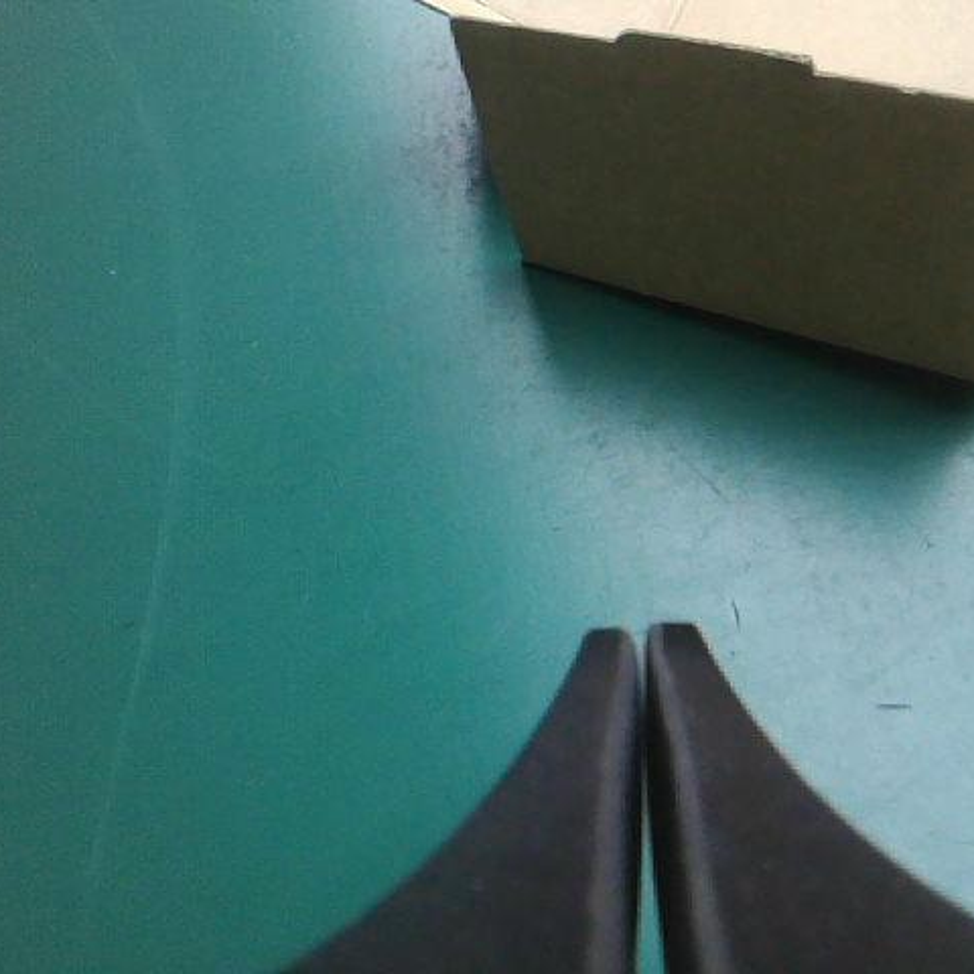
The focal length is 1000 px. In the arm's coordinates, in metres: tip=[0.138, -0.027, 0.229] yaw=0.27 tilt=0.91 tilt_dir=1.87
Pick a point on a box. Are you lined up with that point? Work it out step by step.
Box: pixel (855, 173)
Where the gripper would land, going straight down: (669, 891)
Error right in the picture ≈ 0.059 m
Error up in the picture ≈ 0.167 m
Picture right, in the arm's axes = (cos(yaw), sin(yaw)) = (cos(0.27), sin(0.27)) = (0.964, 0.267)
Picture up, in the arm's axes = (-sin(yaw), cos(yaw)) = (-0.267, 0.964)
Move = error right × picture right + error up × picture up = 0.059 × (0.964, 0.267) + 0.167 × (-0.267, 0.964) = (0.012, 0.177) m
Target = tip + move = (0.138, -0.027) + (0.012, 0.177) = (0.150, 0.150) m
Length of the move = √(0.012² + 0.177²) = 0.177 m
Lined up (within 0.02 m)? 0.177 ≥ 0.02, so no
